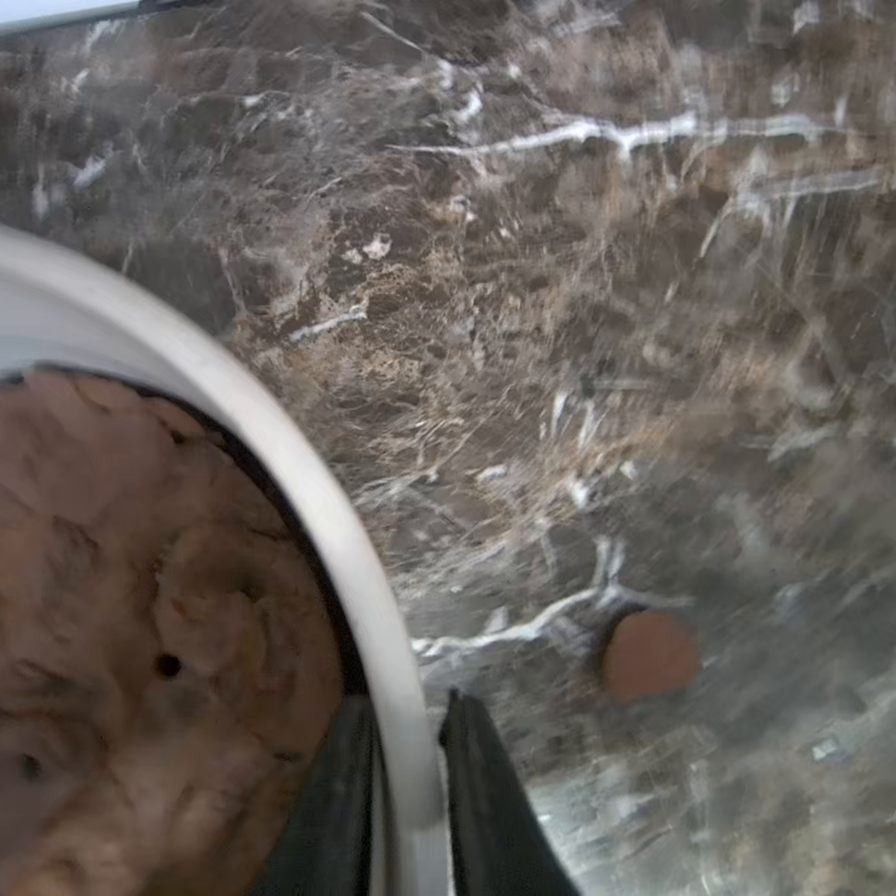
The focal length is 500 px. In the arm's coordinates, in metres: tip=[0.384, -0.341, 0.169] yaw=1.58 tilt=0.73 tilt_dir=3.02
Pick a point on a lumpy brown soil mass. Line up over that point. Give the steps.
Lumpy brown soil mass: pixel (27, 679)
Spot straight below the gripper: (411, 718)
Gap right in the picture: about -0.086 m
Gap up in the picture: about 0.003 m
Picture right, in the arm's axes = (cos(yaw), sin(yaw)) = (cos(1.58), sin(1.58)) = (-0.009, 1.000)
Picture up, in the arm's axes = (-sin(yaw), cos(yaw)) = (-1.000, -0.009)
Move = gap right * picture right + gap up * picture up = -0.086 * (-0.009, 1.000) + 0.003 * (-1.000, -0.009) = (-0.002, -0.086) m
New position = tip + move = (0.384, -0.341) + (-0.002, -0.086) = (0.382, -0.427) m
Length of the move = sqrt((-0.002)^2 + (-0.086)^2) = 0.086 m
Lined up before the move (within 0.02 m)? 0.086 >= 0.02, so no
